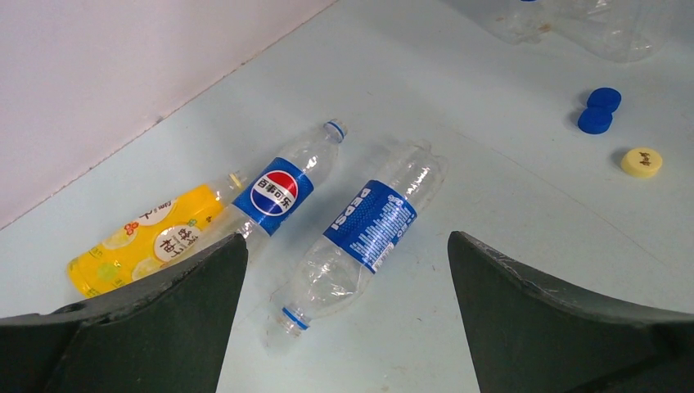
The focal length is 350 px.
The distance from the camera to the yellow cap at [641, 160] is 34 cm.
From where the picture was taken, the surface at [514, 320] is about 9 cm away.
The z-distance from the camera to the surface at [30, 310] is 46 cm.
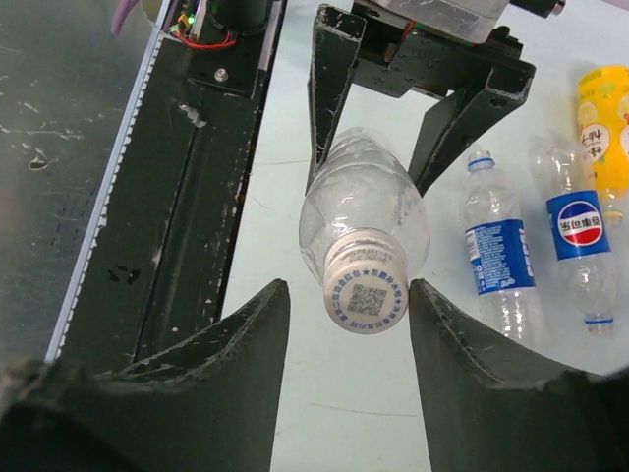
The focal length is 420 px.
The distance from the camera to the white cap at [367, 291] is 14 cm.
From where the picture was taken, the surface at [308, 150] is about 48 cm away.
The z-distance from the camera to the surface at [371, 354] is 43 cm.
